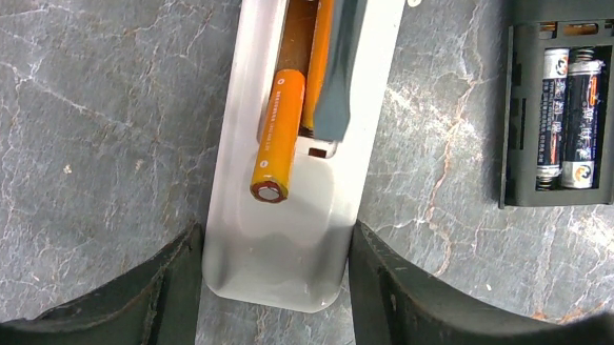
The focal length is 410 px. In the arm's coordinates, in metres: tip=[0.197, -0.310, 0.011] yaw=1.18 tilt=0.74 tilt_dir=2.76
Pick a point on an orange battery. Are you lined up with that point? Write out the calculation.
Orange battery: at (271, 170)
Where the gripper would land if it went straight down: (276, 235)
Gap right in the image ≈ 0.000 m
Gap up in the image ≈ 0.028 m
Image right, in the arm's axes = (cos(yaw), sin(yaw)) = (cos(1.18), sin(1.18)) = (0.381, 0.925)
Image up, in the arm's axes = (-sin(yaw), cos(yaw)) = (-0.925, 0.381)
Move = gap right * image right + gap up * image up = 0.000 * (0.381, 0.925) + 0.028 * (-0.925, 0.381) = (-0.026, 0.011) m
Goal = tip + move = (0.197, -0.310) + (-0.026, 0.011) = (0.171, -0.299) m
Distance to move = sqrt((-0.026)^2 + 0.011^2) = 0.028 m
Lined up (within 0.02 m)? 0.028 >= 0.02, so no
